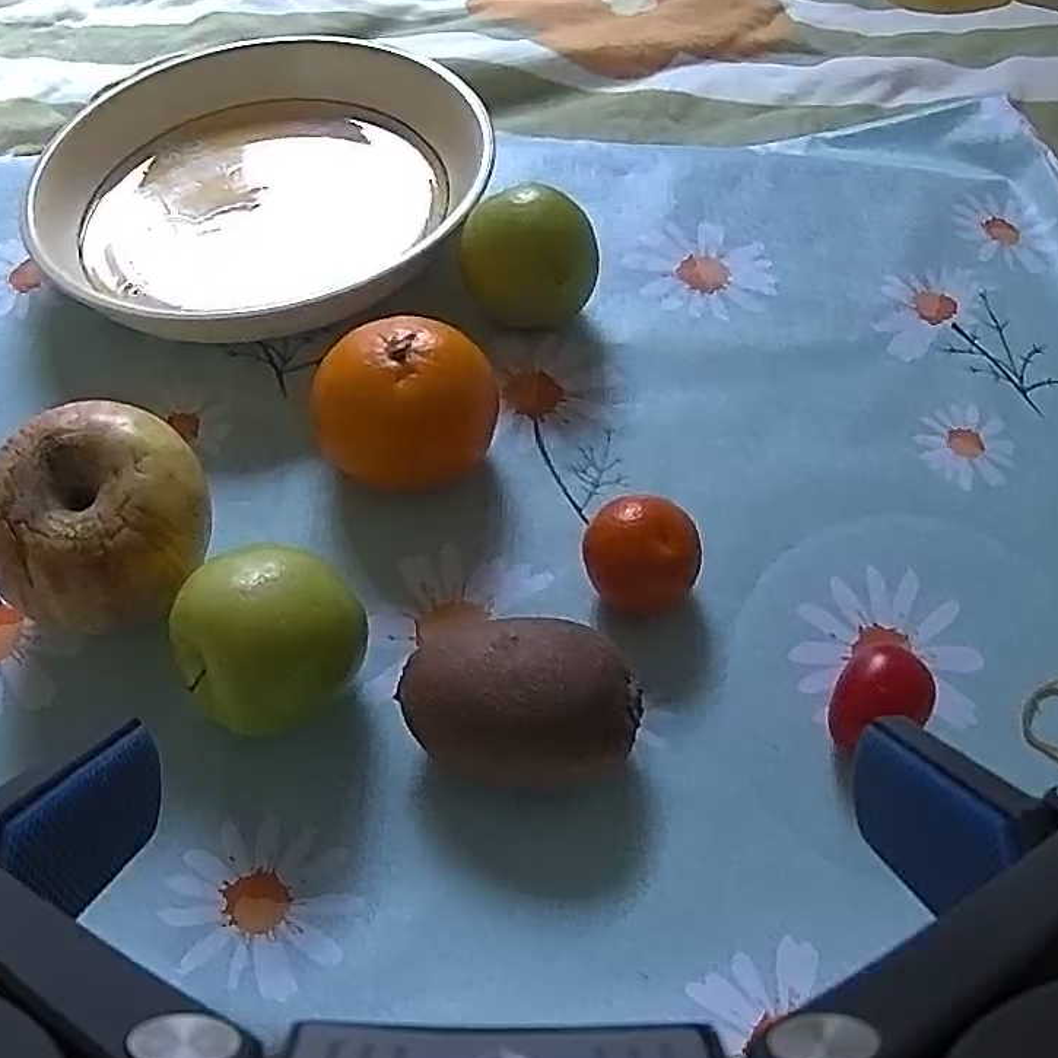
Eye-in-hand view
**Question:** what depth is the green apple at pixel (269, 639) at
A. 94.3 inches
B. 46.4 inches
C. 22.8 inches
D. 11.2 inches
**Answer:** D

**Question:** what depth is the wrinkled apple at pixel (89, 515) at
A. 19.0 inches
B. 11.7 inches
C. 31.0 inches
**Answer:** B

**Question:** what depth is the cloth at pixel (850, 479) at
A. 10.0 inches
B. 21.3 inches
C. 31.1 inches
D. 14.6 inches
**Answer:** D

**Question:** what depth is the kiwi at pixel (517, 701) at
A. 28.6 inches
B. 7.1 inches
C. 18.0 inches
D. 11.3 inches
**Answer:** D

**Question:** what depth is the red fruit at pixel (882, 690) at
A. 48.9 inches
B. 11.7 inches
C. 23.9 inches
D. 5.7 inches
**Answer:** B

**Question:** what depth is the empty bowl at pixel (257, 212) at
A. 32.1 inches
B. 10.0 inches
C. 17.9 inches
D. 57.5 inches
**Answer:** C

